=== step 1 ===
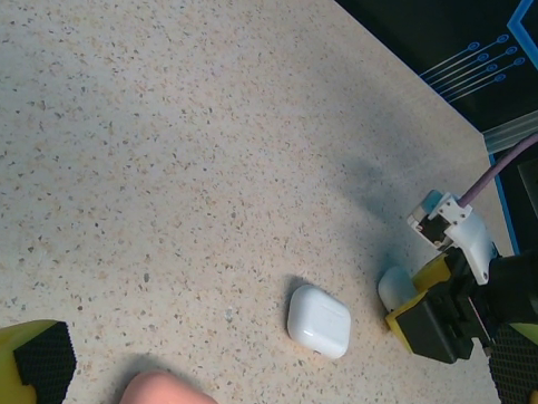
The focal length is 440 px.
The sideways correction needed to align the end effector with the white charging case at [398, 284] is 11.2 cm to the right.
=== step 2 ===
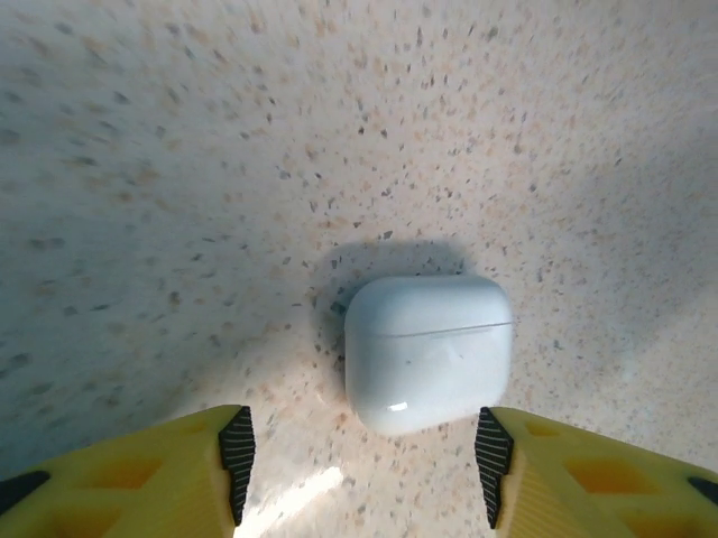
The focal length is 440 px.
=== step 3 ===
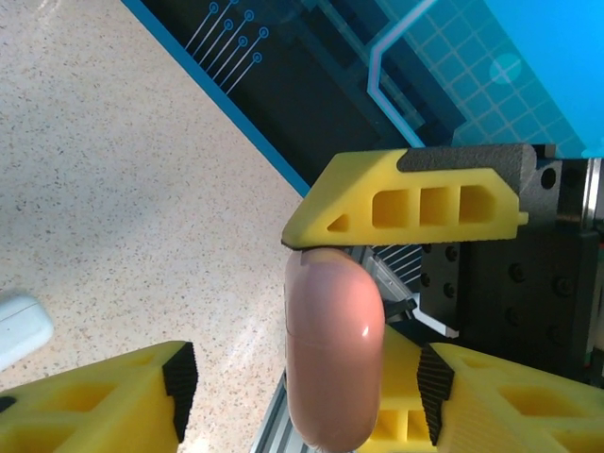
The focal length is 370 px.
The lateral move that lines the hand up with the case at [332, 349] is 0.5 cm to the right.
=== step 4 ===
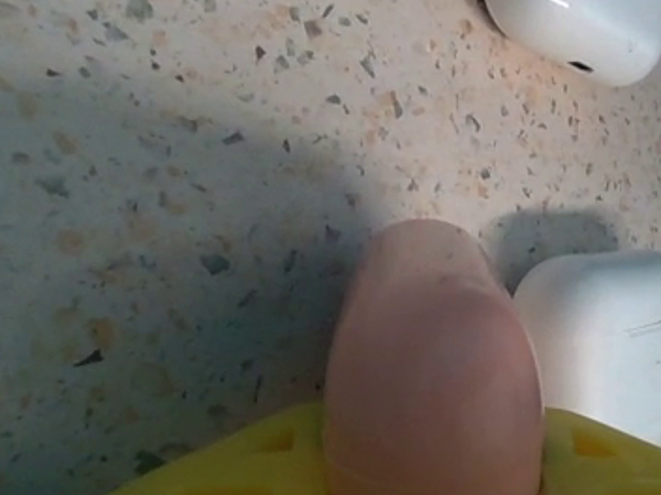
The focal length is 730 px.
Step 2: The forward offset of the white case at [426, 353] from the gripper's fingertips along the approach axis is 2.7 cm.
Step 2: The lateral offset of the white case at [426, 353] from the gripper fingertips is 1.6 cm to the right.
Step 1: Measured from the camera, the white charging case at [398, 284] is 41.6 cm away.
